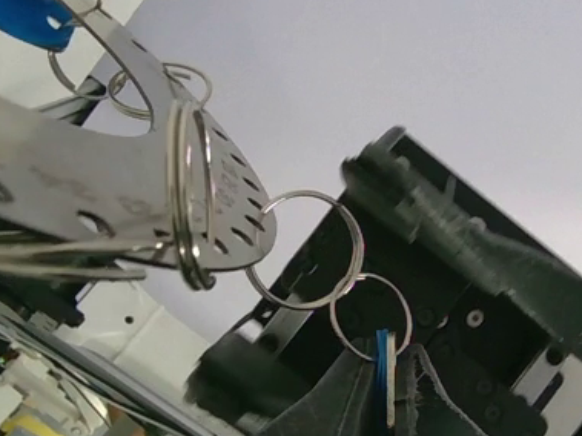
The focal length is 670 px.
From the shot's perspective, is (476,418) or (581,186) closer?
(476,418)

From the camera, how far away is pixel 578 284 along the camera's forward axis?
0.604ft

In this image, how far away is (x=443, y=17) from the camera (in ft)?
2.451

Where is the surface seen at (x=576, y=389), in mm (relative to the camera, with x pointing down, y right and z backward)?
(55, 91, -198)

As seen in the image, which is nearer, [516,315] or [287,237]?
[516,315]

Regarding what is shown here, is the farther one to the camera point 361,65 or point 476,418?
point 361,65

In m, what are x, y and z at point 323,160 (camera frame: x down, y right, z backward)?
(-0.068, 0.042, -0.818)

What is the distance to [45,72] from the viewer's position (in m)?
0.633

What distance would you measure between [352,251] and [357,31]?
60.4cm

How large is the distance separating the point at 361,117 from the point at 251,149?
0.138 m

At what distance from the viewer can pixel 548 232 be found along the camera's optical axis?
2.636ft

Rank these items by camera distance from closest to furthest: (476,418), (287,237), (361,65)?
(476,418)
(361,65)
(287,237)

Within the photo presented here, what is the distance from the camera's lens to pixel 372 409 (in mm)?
112

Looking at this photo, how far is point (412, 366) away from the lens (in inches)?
4.63

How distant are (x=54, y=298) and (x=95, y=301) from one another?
31 millimetres

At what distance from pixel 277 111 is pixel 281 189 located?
94 mm

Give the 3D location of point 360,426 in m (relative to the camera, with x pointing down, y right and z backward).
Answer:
(0.030, 0.010, -0.094)

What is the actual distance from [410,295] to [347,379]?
0.323 ft

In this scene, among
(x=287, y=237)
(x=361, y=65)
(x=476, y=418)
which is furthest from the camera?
(x=287, y=237)

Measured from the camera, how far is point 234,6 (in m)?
0.780

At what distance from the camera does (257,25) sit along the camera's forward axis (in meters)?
0.783

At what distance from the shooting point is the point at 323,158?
817 millimetres
